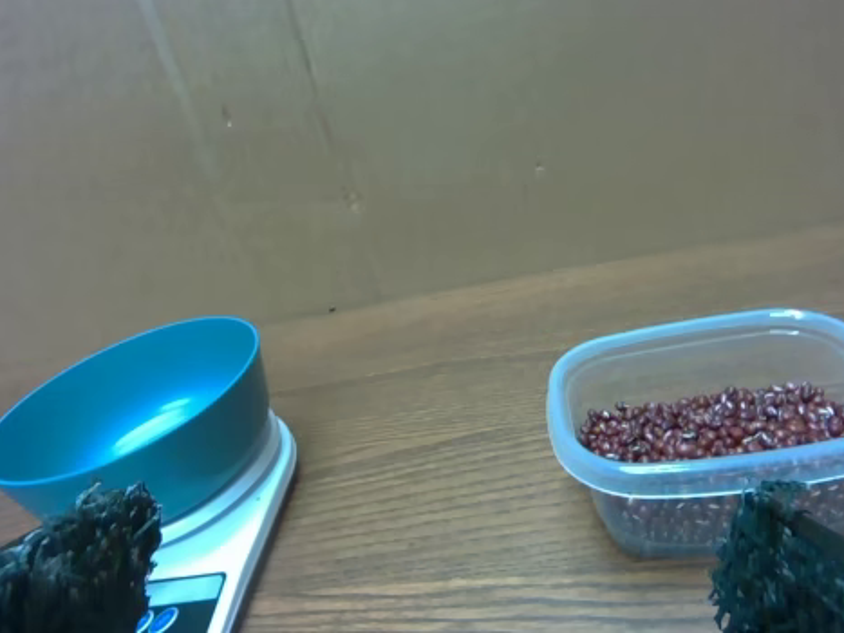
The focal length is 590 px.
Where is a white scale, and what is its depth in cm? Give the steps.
Pixel: (212, 548)
Opposite edges: (187, 515), (266, 547)
Apparent size = sqrt((266 - 187)**2 + (547 - 515)**2) = 85 px
Real size ~ 5.0 cm
Depth = focal length * real size / apparent size = 590 * 5.0 / 85 = 34.7 cm
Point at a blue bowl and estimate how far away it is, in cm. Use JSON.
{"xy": [149, 415], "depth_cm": 43.2}
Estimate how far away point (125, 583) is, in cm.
8.5
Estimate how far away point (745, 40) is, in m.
0.500
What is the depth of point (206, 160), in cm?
59.4
